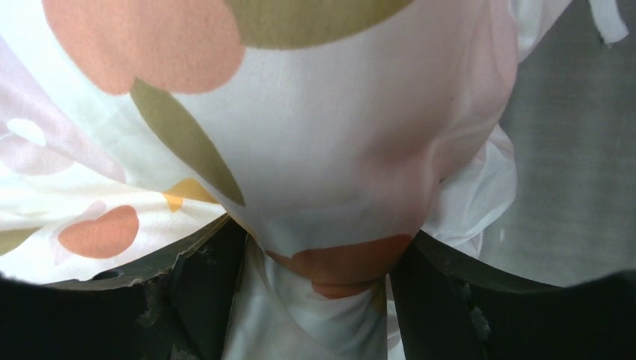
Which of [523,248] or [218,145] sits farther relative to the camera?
[523,248]

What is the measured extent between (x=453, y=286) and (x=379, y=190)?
0.088 feet

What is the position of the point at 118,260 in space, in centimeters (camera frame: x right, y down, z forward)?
(-9.1, 3.6, 14.5)

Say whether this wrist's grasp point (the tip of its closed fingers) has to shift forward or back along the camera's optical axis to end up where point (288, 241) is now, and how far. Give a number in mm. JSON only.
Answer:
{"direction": "back", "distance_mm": 62}

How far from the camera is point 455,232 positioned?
15.8 cm

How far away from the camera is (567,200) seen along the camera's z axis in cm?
18.0

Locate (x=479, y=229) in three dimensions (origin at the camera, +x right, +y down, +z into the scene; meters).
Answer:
(0.080, 0.024, 0.162)

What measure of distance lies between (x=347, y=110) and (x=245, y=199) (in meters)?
0.034

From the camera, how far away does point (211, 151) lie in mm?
71

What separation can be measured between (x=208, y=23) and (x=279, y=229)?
51 millimetres

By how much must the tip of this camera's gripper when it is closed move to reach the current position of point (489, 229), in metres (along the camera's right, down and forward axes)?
(0.104, 0.012, 0.042)

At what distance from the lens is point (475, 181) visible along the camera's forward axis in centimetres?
15.3

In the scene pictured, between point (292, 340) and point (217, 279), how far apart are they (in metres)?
0.032

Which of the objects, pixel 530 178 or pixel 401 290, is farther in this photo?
pixel 530 178

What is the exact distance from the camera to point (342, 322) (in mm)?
102

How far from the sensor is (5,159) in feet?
0.514

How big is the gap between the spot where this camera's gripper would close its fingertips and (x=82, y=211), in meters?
0.110

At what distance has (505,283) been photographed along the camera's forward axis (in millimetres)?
66

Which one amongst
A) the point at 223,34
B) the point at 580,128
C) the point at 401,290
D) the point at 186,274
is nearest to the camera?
the point at 223,34

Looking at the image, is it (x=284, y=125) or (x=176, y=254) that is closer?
(x=284, y=125)

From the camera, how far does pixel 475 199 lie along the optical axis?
0.156 m

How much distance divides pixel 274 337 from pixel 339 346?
2.2cm

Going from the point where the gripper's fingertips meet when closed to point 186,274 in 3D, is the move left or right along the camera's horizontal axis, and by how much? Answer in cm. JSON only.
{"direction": "left", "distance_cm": 3.1}

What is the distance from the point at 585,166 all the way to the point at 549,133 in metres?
0.026

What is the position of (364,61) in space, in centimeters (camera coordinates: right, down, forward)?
(0.8, -2.2, 5.8)

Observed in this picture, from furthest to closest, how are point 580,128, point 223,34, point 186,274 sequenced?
point 580,128
point 186,274
point 223,34

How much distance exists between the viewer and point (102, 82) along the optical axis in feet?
0.243
